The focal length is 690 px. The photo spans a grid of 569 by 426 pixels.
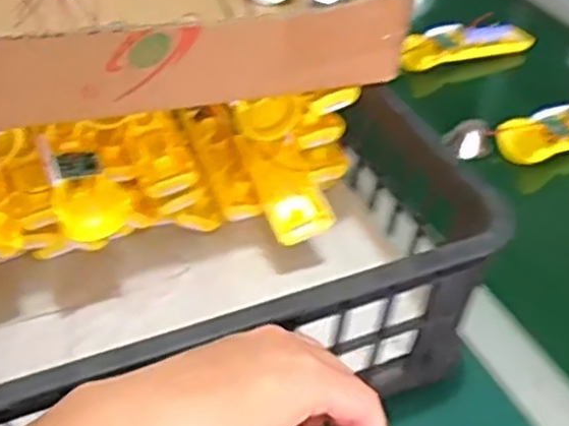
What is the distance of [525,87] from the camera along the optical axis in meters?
1.097

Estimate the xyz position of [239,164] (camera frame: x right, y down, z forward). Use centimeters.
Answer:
(-3.8, -4.1, 56.8)

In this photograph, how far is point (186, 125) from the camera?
1.919ft

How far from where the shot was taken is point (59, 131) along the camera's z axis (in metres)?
0.507

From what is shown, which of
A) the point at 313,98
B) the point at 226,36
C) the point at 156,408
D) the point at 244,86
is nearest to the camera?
the point at 156,408

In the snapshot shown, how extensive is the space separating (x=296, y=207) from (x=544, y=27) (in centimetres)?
68.9

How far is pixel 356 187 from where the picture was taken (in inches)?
23.41

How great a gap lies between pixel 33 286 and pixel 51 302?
2.3 centimetres

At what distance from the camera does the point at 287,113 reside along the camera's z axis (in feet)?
1.815

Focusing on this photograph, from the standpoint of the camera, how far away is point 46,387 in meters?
0.336

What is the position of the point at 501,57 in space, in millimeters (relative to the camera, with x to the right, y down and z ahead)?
(254, -186, 844)

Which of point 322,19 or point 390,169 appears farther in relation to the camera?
point 390,169

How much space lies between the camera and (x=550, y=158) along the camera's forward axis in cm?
71.0

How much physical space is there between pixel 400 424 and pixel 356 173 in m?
0.203

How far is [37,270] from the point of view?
0.546 metres

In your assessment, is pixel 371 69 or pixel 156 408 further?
pixel 371 69

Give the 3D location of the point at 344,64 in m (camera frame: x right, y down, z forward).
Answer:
(0.042, -0.108, 0.501)

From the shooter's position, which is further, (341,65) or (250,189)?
(250,189)

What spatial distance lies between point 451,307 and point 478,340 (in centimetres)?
6.6

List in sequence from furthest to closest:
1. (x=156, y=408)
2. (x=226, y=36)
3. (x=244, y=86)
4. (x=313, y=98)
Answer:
1. (x=313, y=98)
2. (x=244, y=86)
3. (x=226, y=36)
4. (x=156, y=408)

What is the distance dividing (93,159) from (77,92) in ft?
0.231

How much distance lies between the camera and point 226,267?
566mm
